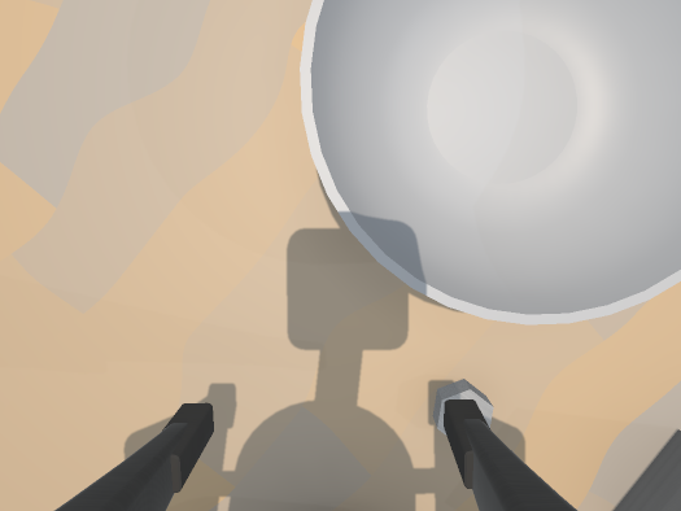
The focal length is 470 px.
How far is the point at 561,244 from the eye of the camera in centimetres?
15.7

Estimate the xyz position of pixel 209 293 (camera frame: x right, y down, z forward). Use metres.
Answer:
(-0.050, 0.014, 0.180)

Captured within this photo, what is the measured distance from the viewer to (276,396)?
18.5 cm

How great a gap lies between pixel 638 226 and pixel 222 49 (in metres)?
0.15

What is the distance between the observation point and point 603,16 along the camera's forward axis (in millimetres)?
153

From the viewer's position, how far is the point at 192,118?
0.17 m

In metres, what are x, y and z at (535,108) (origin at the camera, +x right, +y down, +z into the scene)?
(0.070, -0.053, 0.164)

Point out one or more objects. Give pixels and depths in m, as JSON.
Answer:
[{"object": "bowl", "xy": [548, 106], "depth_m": 0.164}, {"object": "nut", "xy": [461, 392], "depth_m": 0.172}]

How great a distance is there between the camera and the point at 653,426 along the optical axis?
182 mm

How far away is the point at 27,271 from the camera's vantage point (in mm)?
181

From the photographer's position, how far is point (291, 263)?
0.18m

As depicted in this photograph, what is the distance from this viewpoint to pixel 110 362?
185mm
